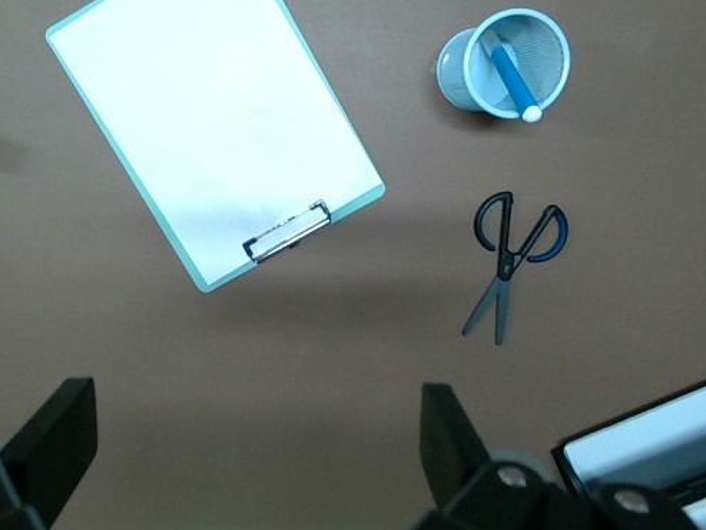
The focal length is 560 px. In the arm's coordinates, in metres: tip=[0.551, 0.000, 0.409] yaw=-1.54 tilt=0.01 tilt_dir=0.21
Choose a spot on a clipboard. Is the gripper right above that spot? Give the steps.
Clipboard: at (192, 66)
Spot straight below the gripper: (286, 210)
Offset right in the picture ≈ -0.090 m
Offset up in the picture ≈ 0.146 m
Picture right, in the arm's axes = (cos(yaw), sin(yaw)) = (cos(-1.54), sin(-1.54)) = (0.031, -1.000)
Picture up, in the arm's axes = (-sin(yaw), cos(yaw)) = (1.000, 0.031)
Move = offset right × picture right + offset up × picture up = -0.090 × (0.031, -1.000) + 0.146 × (1.000, 0.031) = (0.143, 0.095) m
New position = tip + move = (0.551, 0.000) + (0.143, 0.095) = (0.694, 0.095) m
Distance to move = √(0.143² + 0.095²) = 0.172 m
Lined up (within 0.02 m)? 0.172 ≥ 0.02, so no
